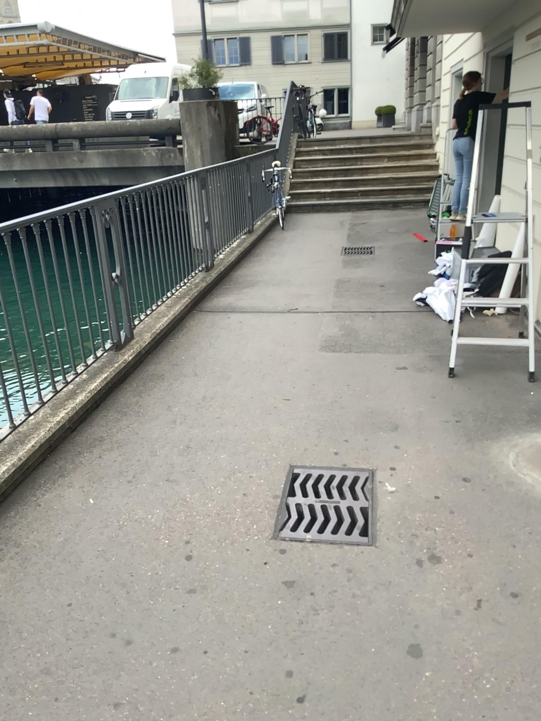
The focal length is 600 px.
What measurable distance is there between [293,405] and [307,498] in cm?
90

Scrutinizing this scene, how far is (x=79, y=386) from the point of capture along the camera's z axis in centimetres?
344

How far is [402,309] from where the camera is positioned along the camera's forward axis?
16.4ft

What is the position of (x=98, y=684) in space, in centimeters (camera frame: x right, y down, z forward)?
(-50, 98, 175)

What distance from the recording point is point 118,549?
2326 mm

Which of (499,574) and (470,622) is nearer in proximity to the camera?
(470,622)

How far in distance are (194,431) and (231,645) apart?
1.45m

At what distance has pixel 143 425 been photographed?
3.29 m

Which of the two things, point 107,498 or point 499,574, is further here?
point 107,498

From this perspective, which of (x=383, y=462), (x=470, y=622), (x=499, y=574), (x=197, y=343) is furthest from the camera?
(x=197, y=343)

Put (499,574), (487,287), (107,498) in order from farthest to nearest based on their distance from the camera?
(487,287), (107,498), (499,574)

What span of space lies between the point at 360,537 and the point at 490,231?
2.24 meters

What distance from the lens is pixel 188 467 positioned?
9.41 ft

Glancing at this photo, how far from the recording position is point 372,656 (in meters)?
1.81

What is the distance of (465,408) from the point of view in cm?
331

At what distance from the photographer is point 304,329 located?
15.3 ft

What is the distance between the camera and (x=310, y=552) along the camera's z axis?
2.28 m

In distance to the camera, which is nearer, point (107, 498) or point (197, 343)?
point (107, 498)

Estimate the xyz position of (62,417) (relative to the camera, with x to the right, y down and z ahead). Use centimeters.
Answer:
(-109, 34, 313)

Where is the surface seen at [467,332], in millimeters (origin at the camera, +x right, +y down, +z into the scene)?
(1365, -139, 4102)

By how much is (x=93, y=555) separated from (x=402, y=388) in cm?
204

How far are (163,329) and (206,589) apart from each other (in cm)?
296

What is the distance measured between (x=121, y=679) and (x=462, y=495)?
153 centimetres
